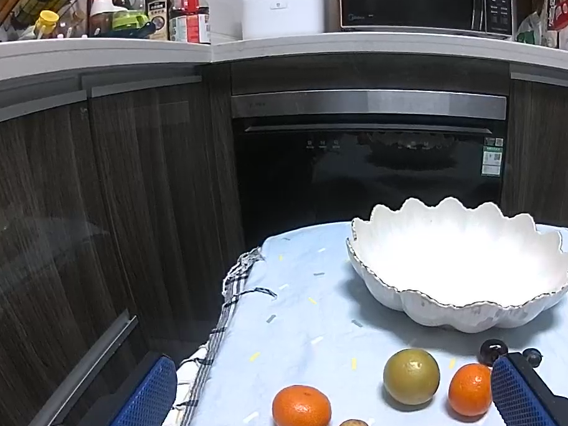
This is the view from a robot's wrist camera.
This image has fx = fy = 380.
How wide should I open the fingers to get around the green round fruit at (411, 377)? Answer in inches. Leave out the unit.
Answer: 1.8
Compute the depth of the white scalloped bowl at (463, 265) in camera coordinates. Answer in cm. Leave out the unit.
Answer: 49.7
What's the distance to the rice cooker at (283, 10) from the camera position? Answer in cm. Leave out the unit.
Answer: 84.4
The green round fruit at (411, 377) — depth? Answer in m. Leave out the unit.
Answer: 0.280
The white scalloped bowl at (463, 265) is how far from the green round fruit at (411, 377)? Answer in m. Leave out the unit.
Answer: 0.257
